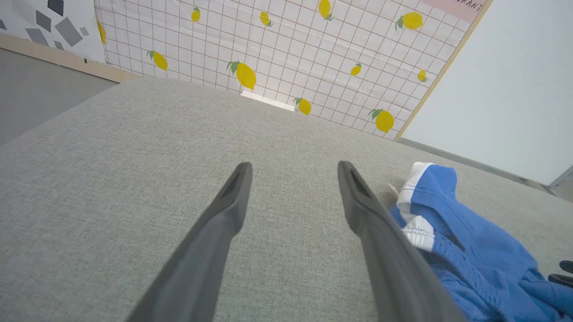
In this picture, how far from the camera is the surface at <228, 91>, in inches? 35.7 in
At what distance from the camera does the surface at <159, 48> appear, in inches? 32.7 in
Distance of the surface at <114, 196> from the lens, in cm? 18.3 cm
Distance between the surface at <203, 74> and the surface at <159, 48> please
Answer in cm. 18.4 cm
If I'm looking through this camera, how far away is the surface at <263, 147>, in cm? 28.3 cm
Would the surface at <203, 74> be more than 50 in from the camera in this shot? no
